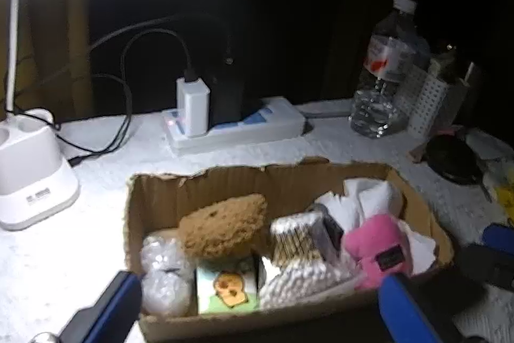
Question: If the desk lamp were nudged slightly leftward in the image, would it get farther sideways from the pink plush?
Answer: Yes

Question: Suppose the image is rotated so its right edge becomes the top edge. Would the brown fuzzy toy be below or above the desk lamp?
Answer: Above

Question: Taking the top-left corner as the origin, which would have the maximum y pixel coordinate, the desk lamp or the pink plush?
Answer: The pink plush

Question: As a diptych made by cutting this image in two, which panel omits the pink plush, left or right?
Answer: Left

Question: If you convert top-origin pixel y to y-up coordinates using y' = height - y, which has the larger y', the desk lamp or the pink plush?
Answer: The desk lamp

